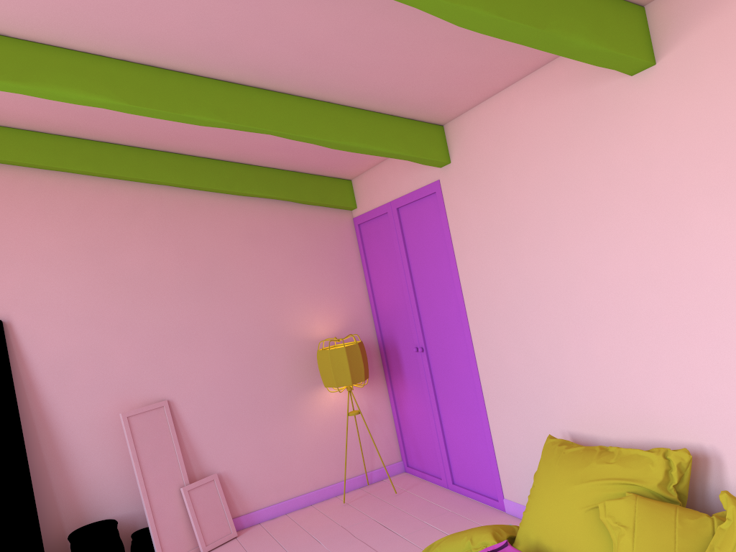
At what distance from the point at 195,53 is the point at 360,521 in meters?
3.77

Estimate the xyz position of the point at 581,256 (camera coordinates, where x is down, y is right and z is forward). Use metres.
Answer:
(-0.16, 1.22, 3.65)

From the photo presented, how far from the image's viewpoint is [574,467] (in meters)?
3.42

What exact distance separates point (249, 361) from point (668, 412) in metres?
3.63

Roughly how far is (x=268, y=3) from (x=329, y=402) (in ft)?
12.8

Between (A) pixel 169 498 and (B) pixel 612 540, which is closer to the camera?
(B) pixel 612 540

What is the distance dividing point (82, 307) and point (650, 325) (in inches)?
170

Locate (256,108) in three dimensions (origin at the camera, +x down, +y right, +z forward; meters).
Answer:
(-1.12, -0.71, 4.08)

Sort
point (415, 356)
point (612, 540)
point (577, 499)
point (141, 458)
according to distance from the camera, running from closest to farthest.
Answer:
point (612, 540) → point (577, 499) → point (141, 458) → point (415, 356)

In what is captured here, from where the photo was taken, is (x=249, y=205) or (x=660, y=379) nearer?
(x=660, y=379)

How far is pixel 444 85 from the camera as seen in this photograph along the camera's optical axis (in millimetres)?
3954

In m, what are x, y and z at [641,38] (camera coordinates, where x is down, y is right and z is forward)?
(-1.14, 1.27, 2.97)

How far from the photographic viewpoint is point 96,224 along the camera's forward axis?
211 inches

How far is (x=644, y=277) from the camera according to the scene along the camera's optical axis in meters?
3.28

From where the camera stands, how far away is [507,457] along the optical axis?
4694mm

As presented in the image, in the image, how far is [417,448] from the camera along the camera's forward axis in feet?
19.8

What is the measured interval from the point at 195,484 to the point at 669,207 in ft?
14.0

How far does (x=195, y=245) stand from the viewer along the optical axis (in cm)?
569

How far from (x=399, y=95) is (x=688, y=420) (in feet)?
8.37

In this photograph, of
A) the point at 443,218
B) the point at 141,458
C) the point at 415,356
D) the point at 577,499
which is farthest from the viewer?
the point at 415,356

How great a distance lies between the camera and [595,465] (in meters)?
3.33

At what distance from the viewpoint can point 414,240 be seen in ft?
17.6

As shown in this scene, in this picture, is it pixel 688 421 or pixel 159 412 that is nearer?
pixel 688 421
